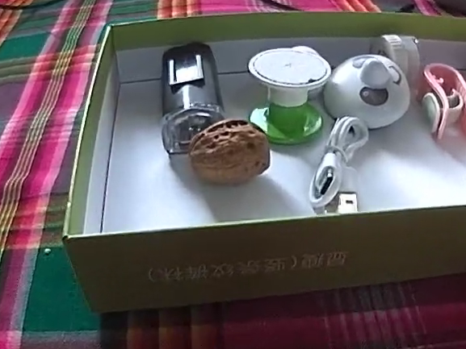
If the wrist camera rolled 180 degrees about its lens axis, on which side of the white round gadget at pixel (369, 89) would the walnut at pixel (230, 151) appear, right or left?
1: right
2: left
1

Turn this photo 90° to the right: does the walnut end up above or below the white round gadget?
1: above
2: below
1

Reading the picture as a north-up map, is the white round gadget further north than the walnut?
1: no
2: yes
2

